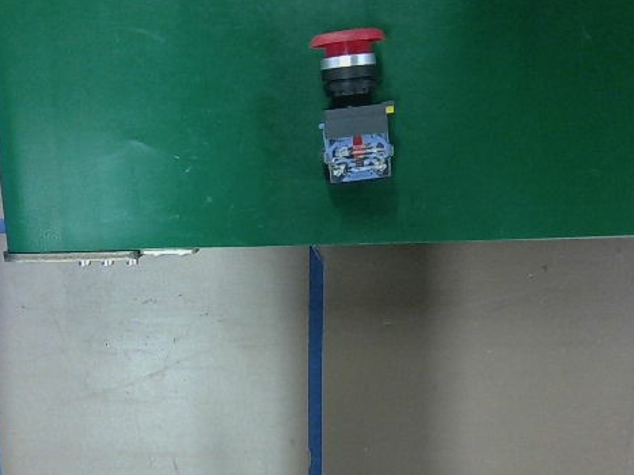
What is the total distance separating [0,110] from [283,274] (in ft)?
0.674

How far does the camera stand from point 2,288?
17.01 inches

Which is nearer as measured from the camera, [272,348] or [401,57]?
[401,57]

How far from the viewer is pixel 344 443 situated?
0.463 meters

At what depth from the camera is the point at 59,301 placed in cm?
43.6

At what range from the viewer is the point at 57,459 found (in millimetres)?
451

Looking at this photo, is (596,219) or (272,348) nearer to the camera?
(596,219)

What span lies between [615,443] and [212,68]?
39.4 cm

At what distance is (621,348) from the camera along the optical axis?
1.528 feet

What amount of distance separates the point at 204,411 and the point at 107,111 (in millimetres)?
225

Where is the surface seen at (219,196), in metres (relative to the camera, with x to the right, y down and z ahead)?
(-0.057, -0.024, 0.364)

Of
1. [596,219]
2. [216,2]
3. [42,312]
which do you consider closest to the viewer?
[216,2]

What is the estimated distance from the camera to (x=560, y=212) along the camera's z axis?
37.8cm

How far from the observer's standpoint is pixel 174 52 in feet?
1.157

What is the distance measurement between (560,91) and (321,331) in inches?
8.54

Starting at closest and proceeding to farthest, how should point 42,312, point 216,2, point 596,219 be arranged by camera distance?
point 216,2 < point 596,219 < point 42,312

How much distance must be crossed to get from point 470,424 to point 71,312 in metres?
0.302

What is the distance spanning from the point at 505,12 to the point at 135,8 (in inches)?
8.03

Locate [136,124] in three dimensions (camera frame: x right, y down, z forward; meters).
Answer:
(-0.102, -0.064, 0.356)

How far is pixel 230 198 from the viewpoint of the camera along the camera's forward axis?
1.194 feet

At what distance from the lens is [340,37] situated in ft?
1.169

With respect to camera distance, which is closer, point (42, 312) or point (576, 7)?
point (576, 7)

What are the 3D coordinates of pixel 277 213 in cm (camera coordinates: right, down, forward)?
(-2.3, -1.4, 36.6)
